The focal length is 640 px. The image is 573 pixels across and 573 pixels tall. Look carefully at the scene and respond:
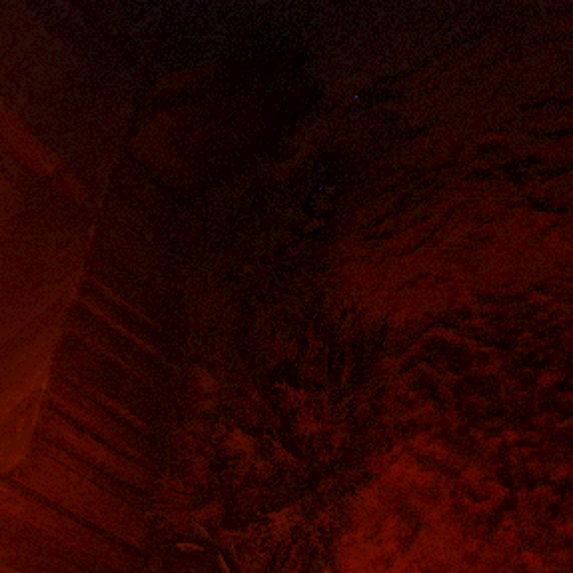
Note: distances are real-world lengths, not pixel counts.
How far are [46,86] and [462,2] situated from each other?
22.7ft

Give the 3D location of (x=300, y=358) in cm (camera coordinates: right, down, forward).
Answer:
(5, 36, 325)

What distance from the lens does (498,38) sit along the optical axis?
15.1 ft

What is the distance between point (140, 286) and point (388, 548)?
3131mm

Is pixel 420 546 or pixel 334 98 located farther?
pixel 334 98

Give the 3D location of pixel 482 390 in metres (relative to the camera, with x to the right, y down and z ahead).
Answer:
(0.83, 0.45, 2.89)

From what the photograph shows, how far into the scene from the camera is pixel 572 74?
3827mm

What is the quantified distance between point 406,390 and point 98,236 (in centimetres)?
296

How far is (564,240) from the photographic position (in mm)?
3111

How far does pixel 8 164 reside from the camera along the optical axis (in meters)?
7.82

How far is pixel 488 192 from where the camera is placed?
3.67m

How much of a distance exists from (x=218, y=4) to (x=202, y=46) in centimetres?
259

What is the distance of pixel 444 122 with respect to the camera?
4413 mm

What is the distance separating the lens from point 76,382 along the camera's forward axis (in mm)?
3896

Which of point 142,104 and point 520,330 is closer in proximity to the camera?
point 520,330

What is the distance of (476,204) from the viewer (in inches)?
145

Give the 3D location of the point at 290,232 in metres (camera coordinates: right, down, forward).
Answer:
(0.00, -0.40, 4.75)

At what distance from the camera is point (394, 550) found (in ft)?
8.74

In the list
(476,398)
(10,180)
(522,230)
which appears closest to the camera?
(476,398)

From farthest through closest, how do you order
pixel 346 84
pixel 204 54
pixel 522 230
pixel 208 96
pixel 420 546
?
pixel 204 54, pixel 208 96, pixel 346 84, pixel 522 230, pixel 420 546

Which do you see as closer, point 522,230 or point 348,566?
point 348,566

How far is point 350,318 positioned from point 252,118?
136 inches

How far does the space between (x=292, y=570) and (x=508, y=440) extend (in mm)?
1042
